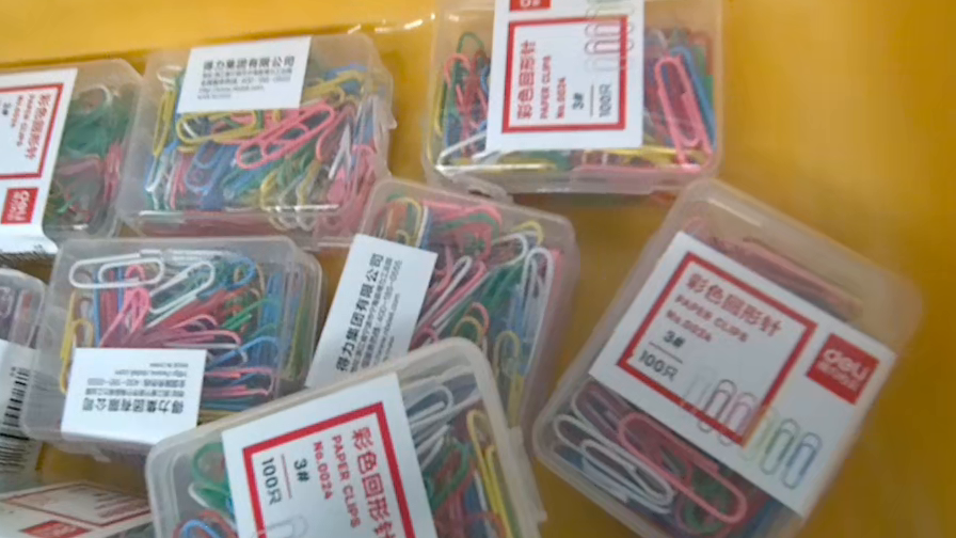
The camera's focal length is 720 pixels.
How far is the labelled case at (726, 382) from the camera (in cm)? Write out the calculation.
Real span ≈ 6.9 cm
Endpoints: (632, 529), (821, 235)
Span in pixels = √((821 - 632)² + (529 - 235)²) = 350 px
Distance from the camera = focal length · real span / span in pixels = 720 · 6.9 / 350 = 14.2 cm
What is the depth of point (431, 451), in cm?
12.8
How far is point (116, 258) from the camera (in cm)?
18.5
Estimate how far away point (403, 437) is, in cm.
12.9
